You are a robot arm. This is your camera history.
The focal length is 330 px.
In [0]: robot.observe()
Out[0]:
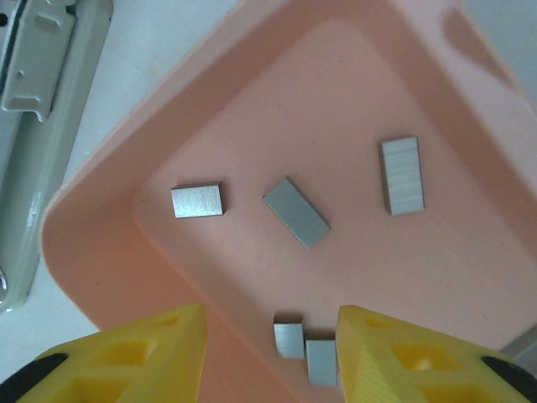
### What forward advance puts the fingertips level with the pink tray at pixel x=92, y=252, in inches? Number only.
1.0

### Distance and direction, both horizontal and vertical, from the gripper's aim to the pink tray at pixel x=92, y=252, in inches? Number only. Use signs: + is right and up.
[-2.5, 0.2]

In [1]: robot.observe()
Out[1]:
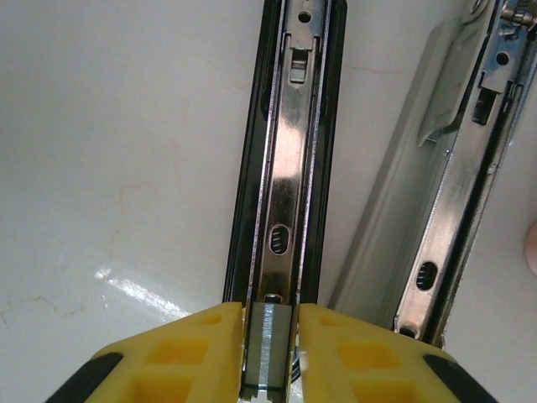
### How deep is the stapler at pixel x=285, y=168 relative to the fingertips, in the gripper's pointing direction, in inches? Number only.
1.1

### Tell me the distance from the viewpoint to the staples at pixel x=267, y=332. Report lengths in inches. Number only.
3.8

